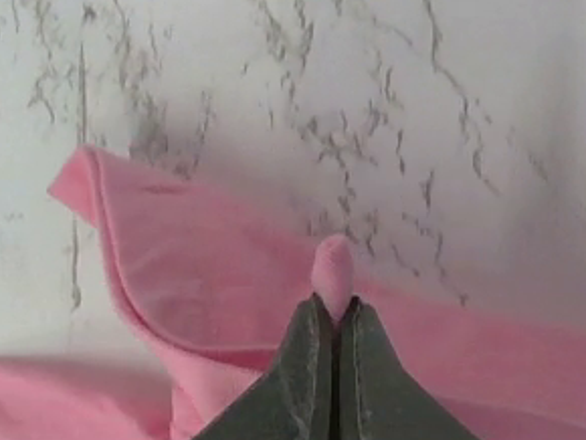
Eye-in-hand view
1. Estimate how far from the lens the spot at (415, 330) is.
It's roughly 22.3 cm from the lens.
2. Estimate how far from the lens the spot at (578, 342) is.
It's roughly 21.2 cm from the lens.
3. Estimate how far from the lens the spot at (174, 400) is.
It's roughly 25.4 cm from the lens.
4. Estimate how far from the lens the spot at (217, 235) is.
It's roughly 24.5 cm from the lens.
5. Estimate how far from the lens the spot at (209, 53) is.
It's roughly 25.0 cm from the lens.
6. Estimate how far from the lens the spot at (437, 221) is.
It's roughly 22.6 cm from the lens.
